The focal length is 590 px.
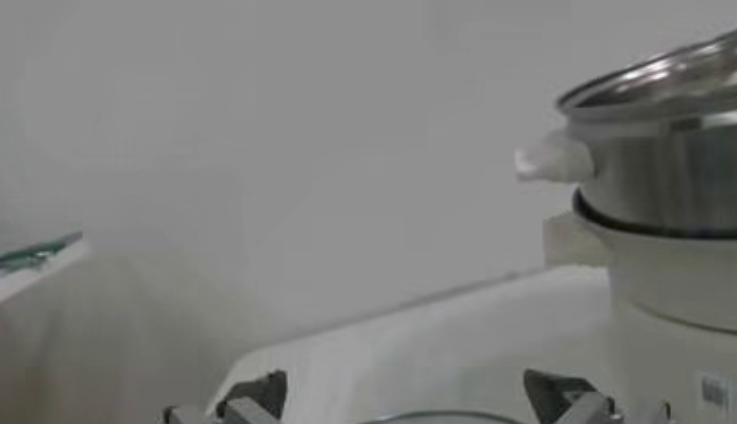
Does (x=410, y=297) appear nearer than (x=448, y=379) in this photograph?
No

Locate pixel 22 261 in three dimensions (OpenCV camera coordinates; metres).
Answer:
(-0.323, 0.046, 0.550)

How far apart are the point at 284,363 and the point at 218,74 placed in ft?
1.128

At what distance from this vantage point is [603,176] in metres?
0.351

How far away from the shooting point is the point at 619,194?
1.118 feet

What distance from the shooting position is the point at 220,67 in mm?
692

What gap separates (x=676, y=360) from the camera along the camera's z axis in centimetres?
33.8

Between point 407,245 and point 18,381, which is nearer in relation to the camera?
point 407,245

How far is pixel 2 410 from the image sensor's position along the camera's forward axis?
0.826 meters

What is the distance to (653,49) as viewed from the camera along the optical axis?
2.106 ft

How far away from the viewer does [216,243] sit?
74.1 centimetres

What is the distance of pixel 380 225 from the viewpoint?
71.7 cm

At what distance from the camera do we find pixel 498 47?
2.156 ft

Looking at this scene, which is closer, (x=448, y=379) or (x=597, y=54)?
(x=448, y=379)

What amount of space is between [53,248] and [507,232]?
1.637 ft

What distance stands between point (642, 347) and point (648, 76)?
0.219m

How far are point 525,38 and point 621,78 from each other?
0.698ft

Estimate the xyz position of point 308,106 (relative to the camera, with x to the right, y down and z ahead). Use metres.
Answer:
(-0.070, -0.121, 0.693)

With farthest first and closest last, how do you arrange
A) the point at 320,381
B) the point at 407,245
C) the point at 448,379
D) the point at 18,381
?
the point at 18,381 > the point at 407,245 > the point at 320,381 > the point at 448,379

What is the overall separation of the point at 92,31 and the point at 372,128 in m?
0.345

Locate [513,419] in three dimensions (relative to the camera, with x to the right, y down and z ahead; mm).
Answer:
(111, 159, 443)

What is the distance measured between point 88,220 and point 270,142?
25.9 cm

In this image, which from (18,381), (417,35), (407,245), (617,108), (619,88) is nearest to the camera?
(617,108)
